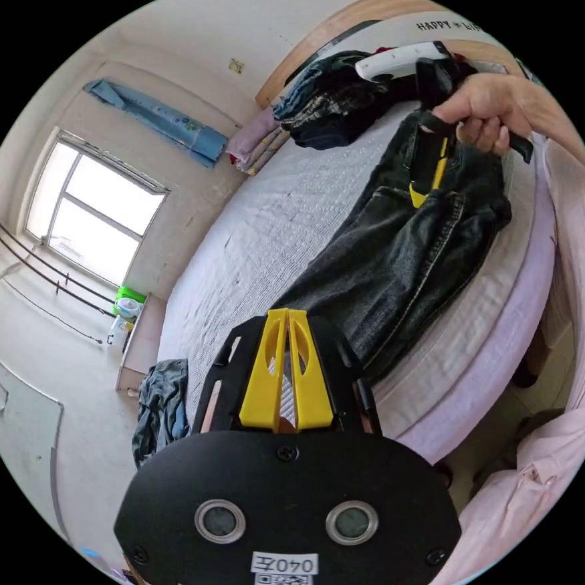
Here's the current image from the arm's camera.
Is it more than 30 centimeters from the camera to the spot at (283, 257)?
Yes
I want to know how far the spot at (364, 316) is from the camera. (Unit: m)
0.245 meters
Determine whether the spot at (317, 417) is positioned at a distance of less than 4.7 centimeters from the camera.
No
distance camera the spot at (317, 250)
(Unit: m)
0.426 meters
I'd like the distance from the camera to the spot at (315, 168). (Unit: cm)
68.8 centimeters
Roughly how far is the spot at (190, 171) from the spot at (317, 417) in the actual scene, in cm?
260.7 centimeters
